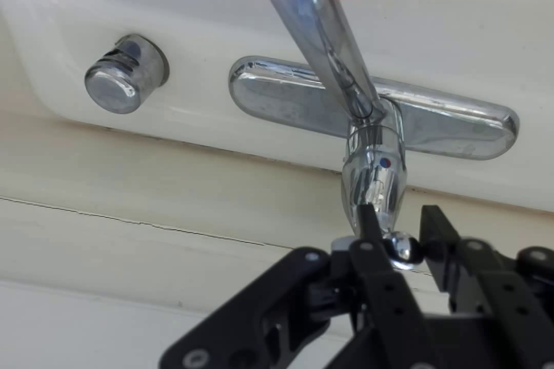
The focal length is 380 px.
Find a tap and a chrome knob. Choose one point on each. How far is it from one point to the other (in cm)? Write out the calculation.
Tap: at (377, 171), depth ≈ 25.0 cm
Chrome knob: at (123, 74), depth ≈ 28.3 cm
Difference across the image ≈ 20.1 cm
Depth difference = 28.3 - 25.0 = 3.3 cm
Straight-line distance = sqrt(difference across the image^2 + depth difference^2) = sqrt(20.1^2 + 3.3^2) = 20.4 cm
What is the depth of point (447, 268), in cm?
13.5
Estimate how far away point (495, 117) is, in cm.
33.3
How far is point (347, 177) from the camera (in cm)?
26.6
